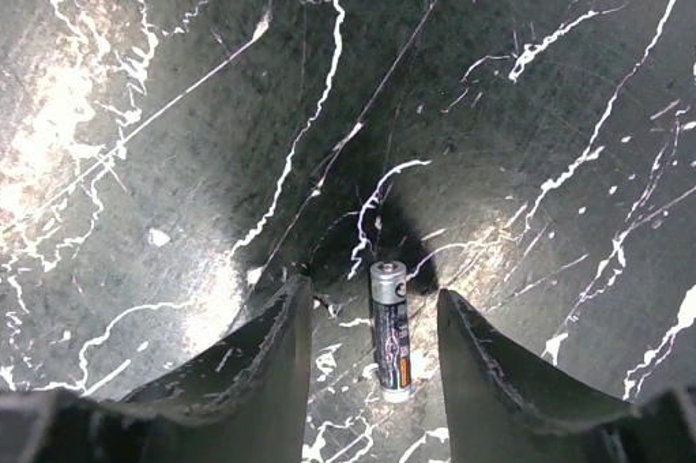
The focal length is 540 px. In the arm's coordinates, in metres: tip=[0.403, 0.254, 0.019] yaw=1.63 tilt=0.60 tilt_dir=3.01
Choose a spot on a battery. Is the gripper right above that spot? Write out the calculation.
Battery: pixel (390, 327)
Spot straight below the gripper: (381, 303)
Offset right in the picture ≈ 0.003 m
Offset up in the picture ≈ -0.007 m
Picture right, in the arm's axes = (cos(yaw), sin(yaw)) = (cos(1.63), sin(1.63)) = (-0.059, 0.998)
Picture up, in the arm's axes = (-sin(yaw), cos(yaw)) = (-0.998, -0.059)
Move = offset right × picture right + offset up × picture up = 0.003 × (-0.059, 0.998) + (-0.007) × (-0.998, -0.059) = (0.007, 0.003) m
New position = tip + move = (0.403, 0.254) + (0.007, 0.003) = (0.410, 0.257) m
Length of the move = √(0.007² + 0.003²) = 0.008 m
Lined up (within 0.02 m)? 0.008 < 0.02, so yes
